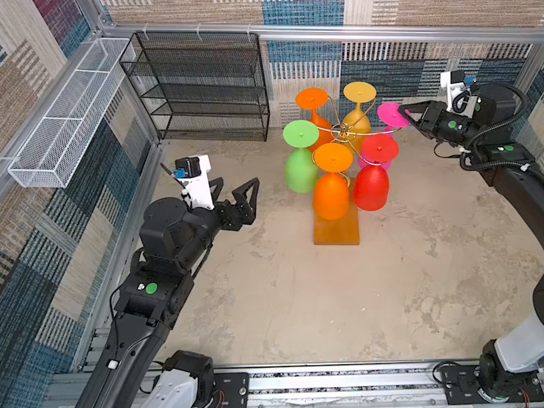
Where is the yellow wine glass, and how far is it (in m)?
(358, 127), 0.899 m
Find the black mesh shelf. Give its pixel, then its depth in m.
(193, 86), 1.126 m
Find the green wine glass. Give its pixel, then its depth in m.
(300, 135), 0.752 m
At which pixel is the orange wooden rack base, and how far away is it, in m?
(345, 231), 0.970 m
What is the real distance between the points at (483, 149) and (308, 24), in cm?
58.1
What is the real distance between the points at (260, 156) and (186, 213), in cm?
66.6
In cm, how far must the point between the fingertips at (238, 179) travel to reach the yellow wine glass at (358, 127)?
34.6
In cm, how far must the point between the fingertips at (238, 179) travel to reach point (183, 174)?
14.1
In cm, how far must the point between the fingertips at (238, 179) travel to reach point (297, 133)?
15.5
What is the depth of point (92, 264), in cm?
91.2
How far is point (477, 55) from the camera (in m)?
1.073
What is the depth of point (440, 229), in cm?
99.6
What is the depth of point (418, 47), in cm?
104.7
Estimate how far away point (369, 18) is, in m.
0.971
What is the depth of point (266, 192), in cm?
108.3
